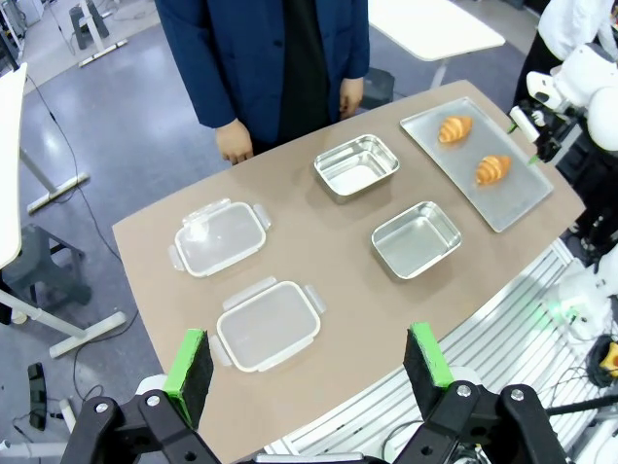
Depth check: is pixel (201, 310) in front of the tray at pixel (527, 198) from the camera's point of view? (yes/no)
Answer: Yes
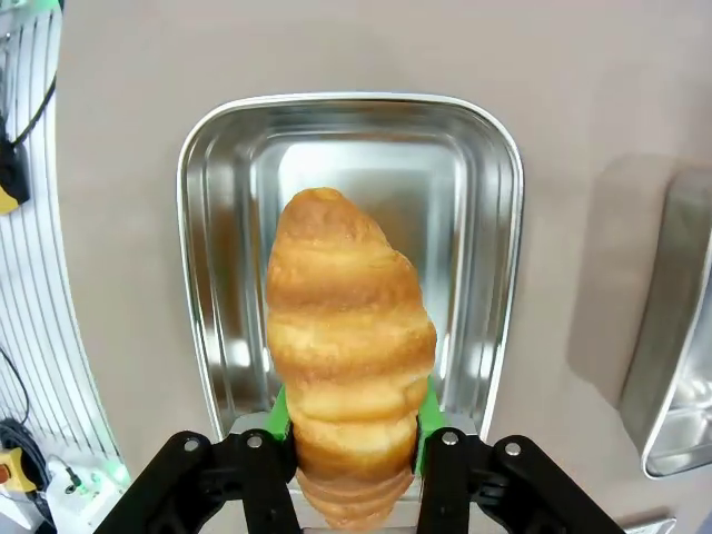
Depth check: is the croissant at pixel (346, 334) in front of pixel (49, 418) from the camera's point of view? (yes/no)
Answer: Yes
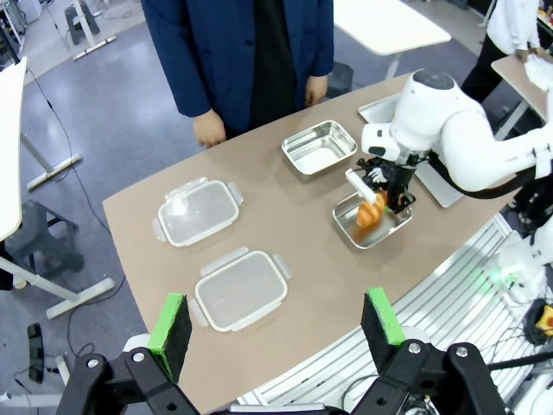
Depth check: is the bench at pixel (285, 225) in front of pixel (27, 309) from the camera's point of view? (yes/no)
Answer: Yes
